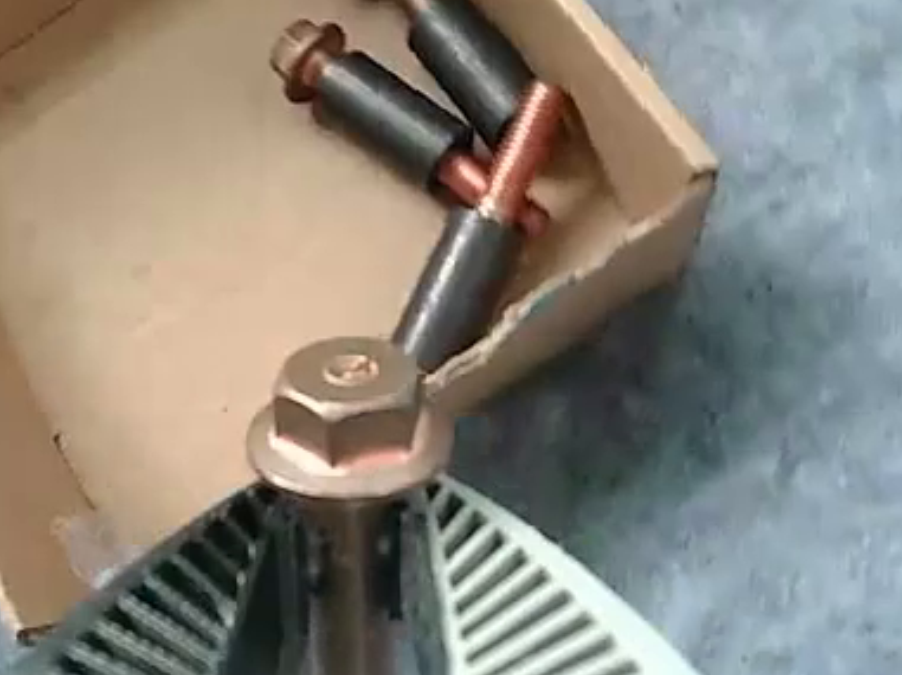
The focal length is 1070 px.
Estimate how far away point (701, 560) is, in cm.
22.1
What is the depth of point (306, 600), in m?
0.126
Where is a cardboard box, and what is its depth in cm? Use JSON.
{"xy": [81, 223], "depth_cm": 26.8}
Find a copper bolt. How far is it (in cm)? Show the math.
Pixel: (529, 140)
Opposite edges: (495, 215), (552, 85)
Size in the image = √((552 - 495)² + (215 - 85)²) = 142 px
Actual size ≈ 3.0 cm
Depth = focal length · actual size / size in the image = 1070 · 3.0 / 142 = 22.6 cm
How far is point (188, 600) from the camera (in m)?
0.106
